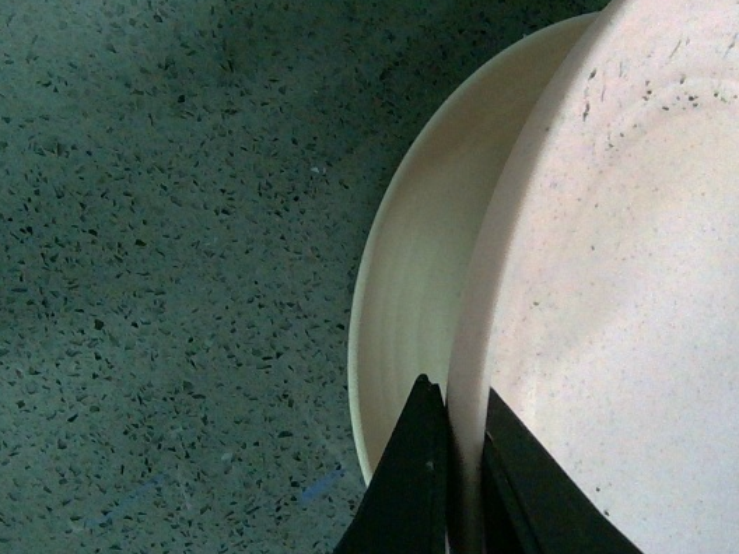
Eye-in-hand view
Question: Which has the larger depth value, pixel column 587, row 141 or pixel column 3, row 267?
Answer: pixel column 3, row 267

Question: Tell me how far into the scene pixel column 682, row 522 sits, measured from the camera. Report lengths in millimeters.
Answer: Depth: 144 mm.

Question: What's the distance to pixel column 406, row 528 from the camera position? Report lengths in millimeters.
Answer: Estimated at 65 mm.

Question: Camera-to-pixel column 300, row 141 range? Report lengths in millimeters.
Answer: 174 mm from the camera.

Question: Tell me the distance between the camera and pixel column 228, row 167. Report lengths in millimeters.
Answer: 168 mm.

Question: What distance separates pixel column 424, row 21 from the camera? Report lengths in millimeters.
Answer: 186 mm or so.

